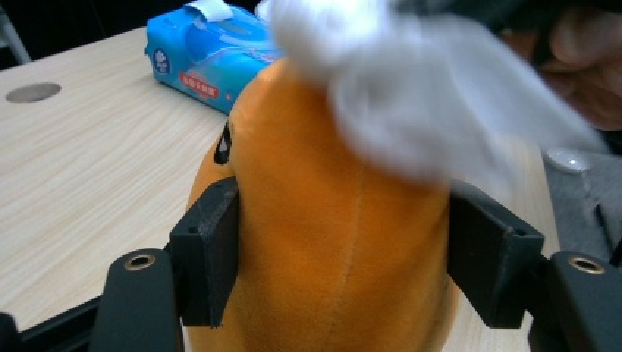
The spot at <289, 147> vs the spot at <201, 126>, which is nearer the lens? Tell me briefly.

The spot at <289, 147> is nearer.

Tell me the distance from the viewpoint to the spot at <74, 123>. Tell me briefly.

Depth: 307 millimeters.

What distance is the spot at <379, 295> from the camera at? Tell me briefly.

It's 78 millimeters away.

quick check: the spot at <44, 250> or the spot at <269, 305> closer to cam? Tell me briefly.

Looks like the spot at <269, 305>.

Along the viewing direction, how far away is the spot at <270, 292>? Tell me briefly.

Depth: 80 millimeters.

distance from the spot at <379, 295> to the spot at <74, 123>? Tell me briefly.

Approximately 346 millimeters.

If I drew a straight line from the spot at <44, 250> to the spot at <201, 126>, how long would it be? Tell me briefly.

It's about 159 millimeters.

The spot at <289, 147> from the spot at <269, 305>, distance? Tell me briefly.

~41 millimeters

